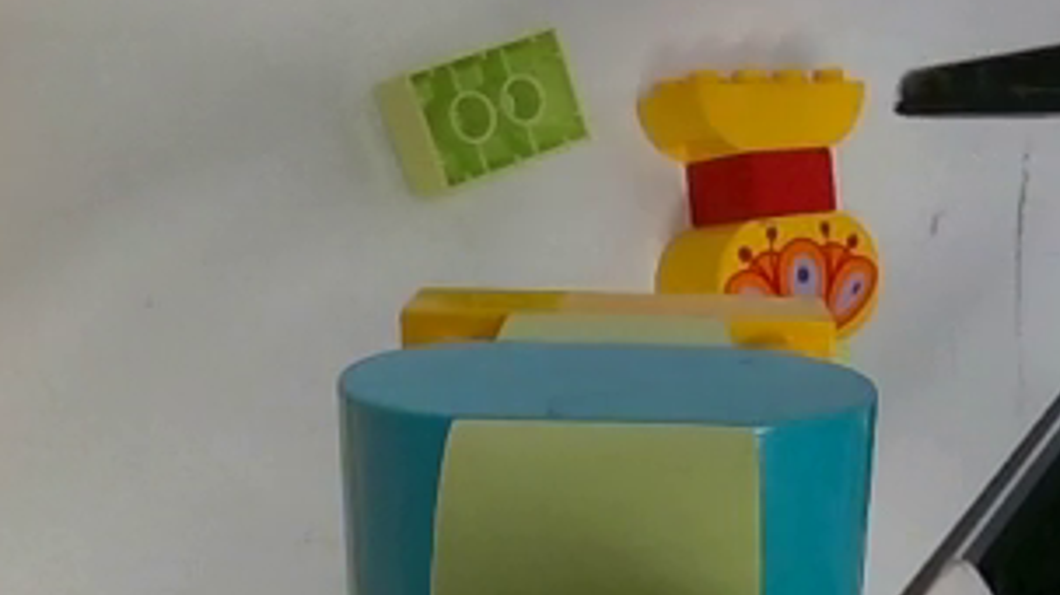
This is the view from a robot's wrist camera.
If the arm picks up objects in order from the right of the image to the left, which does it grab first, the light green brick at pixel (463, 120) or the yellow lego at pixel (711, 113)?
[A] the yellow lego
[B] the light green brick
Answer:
A
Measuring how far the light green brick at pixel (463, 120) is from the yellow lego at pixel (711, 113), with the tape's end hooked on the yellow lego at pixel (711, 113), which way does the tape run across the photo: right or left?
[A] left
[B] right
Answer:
A
